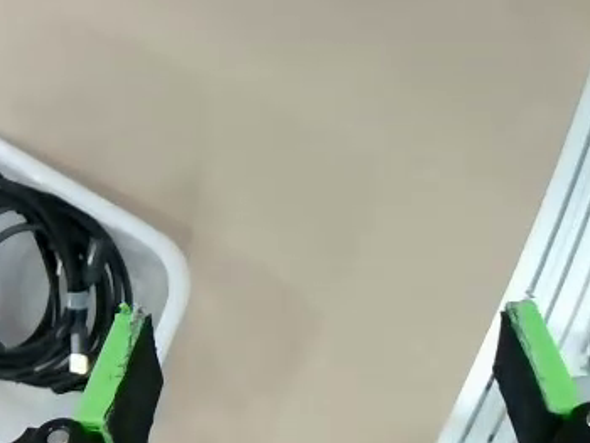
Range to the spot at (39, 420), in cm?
46.1 cm
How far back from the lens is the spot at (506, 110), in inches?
19.3 in
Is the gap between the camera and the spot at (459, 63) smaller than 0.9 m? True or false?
true
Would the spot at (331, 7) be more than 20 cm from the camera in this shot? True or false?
true
